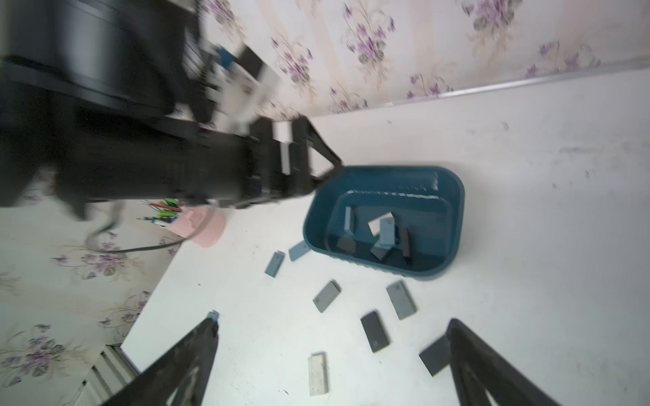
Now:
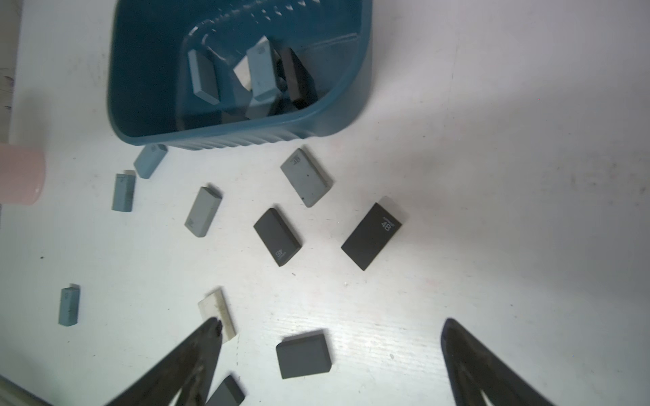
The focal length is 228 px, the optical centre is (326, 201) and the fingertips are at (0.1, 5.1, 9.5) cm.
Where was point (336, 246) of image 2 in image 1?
[414, 353]
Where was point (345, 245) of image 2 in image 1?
[421, 354]
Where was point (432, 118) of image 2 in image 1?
[487, 294]
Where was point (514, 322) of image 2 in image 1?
out of view
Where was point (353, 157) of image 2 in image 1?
[433, 299]
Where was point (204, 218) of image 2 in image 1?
[327, 301]
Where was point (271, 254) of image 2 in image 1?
[368, 342]
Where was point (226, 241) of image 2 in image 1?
[338, 321]
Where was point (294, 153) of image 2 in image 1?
[396, 282]
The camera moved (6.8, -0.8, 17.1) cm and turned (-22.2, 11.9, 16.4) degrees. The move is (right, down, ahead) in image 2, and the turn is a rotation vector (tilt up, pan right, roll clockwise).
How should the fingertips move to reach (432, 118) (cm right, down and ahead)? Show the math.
Match in image 1: (487, 294)
Lens distortion: small, but non-square pixels can throw off triangulation
Estimated depth ~ 17.4 cm
Right of the camera ~ 8.0 cm
Down from the camera ~ -5.9 cm
From the fingertips = (right, down, depth) - fingertips = (8.0, -5.9, 17.4) - (0.1, 5.1, 9.5) = (7.9, -11.0, 7.9) cm
Would the fingertips close on that exact spot? no
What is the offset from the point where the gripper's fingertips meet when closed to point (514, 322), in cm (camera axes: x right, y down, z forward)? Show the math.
Match in image 1: out of view, so can't triangulate
Estimated depth ~ 14.9 cm
Right of the camera ~ 12.3 cm
Down from the camera ~ 7.4 cm
From the fingertips = (right, down, depth) - fingertips = (12.3, 7.4, 14.9) - (0.1, 5.1, 9.5) = (12.2, 2.3, 5.4) cm
Would the fingertips close on that exact spot? no
